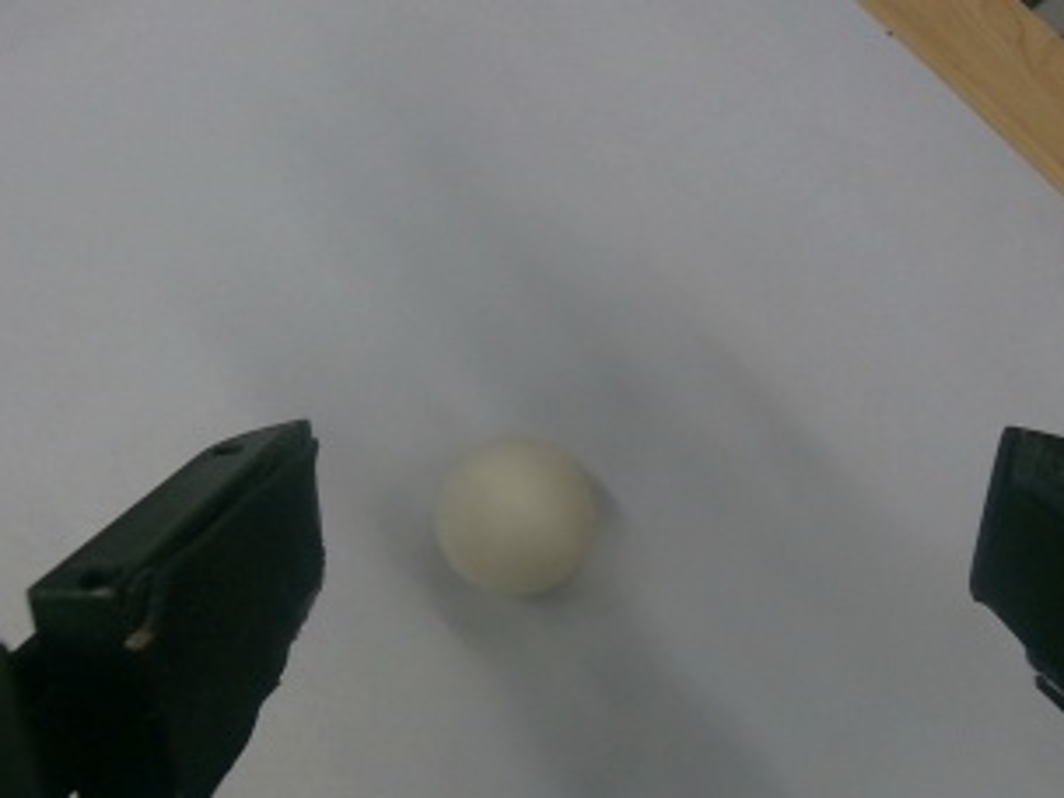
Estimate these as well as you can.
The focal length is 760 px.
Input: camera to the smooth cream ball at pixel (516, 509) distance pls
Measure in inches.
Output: Maybe 7.0 in.
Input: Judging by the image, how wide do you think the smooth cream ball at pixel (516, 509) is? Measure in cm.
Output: It's about 3.8 cm across.
